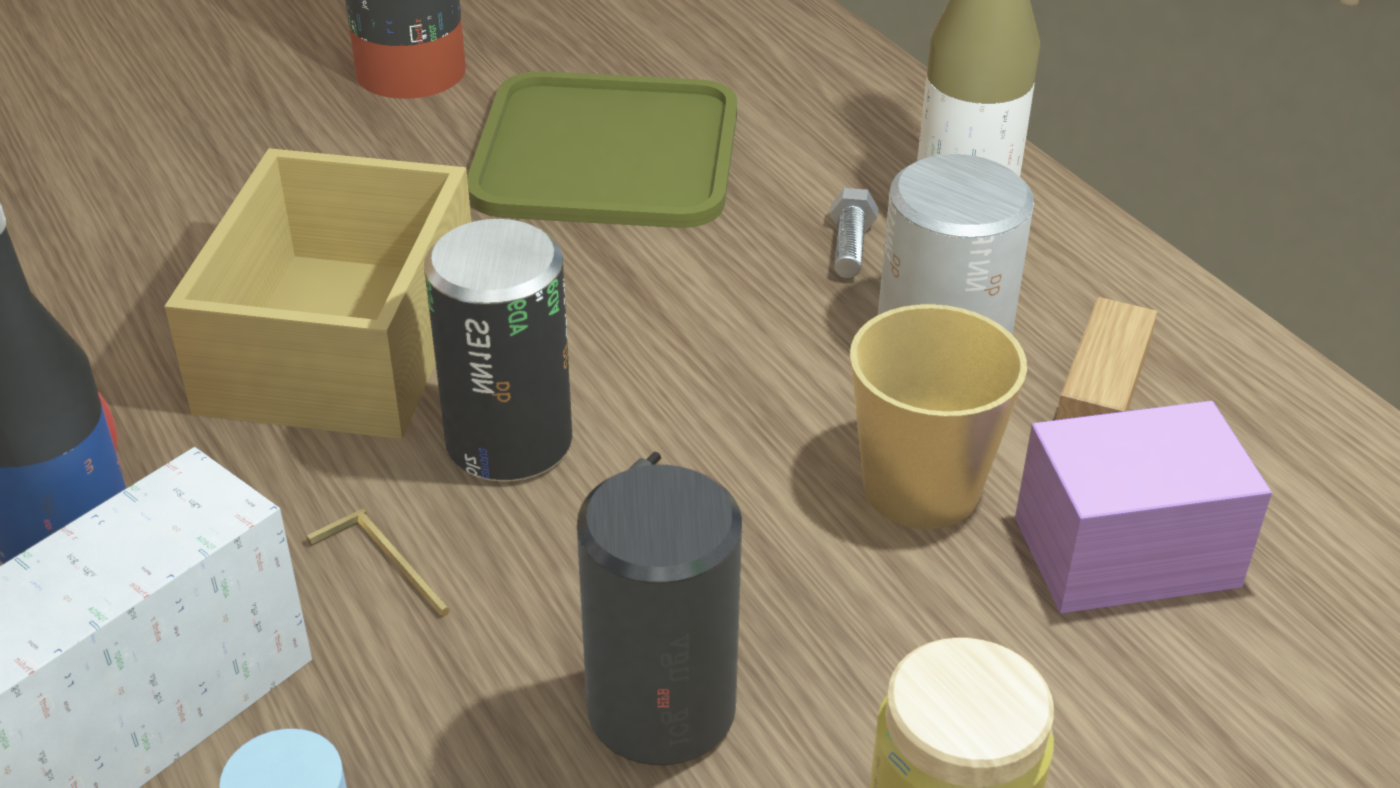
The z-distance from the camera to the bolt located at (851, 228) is 100.1 cm.
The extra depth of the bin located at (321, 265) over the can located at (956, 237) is 14.9 cm.
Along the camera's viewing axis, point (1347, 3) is 266.9 cm out.
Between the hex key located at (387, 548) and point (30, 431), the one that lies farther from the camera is the hex key located at (387, 548).
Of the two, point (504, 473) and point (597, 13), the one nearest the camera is point (504, 473).
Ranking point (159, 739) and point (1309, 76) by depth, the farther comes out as point (1309, 76).
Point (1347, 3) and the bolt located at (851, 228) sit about 197.9 cm from each other.
